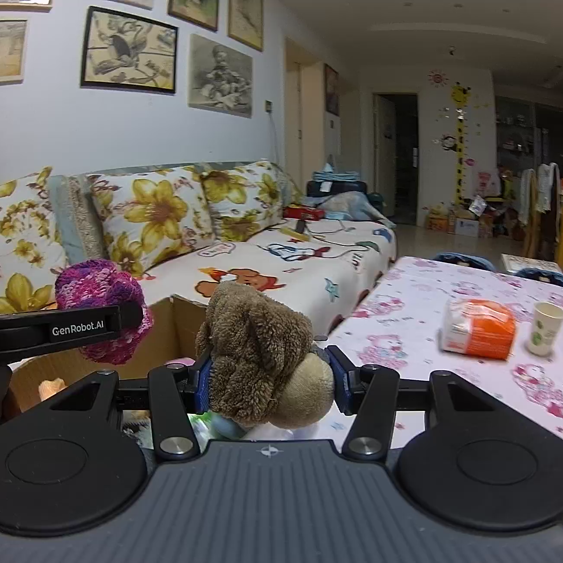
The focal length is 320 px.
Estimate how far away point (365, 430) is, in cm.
6.2
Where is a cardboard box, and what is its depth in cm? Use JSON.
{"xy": [465, 227], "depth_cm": 343.3}
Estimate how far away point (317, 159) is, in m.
2.96
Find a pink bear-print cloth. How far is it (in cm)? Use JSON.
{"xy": [385, 352], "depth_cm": 45.8}
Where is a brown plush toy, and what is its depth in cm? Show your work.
Location: (268, 375)
Edge pixels: (237, 422), (291, 309)
Size in the image = √((291 − 237)² + (422 − 309)²) = 125 px
True size ≈ 4.4 cm
Depth = focal length × true size ÷ size in the image = 320 × 4.4 ÷ 125 = 11.3 cm
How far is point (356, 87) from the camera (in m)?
3.58
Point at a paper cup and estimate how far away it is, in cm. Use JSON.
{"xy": [547, 313], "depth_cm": 39.3}
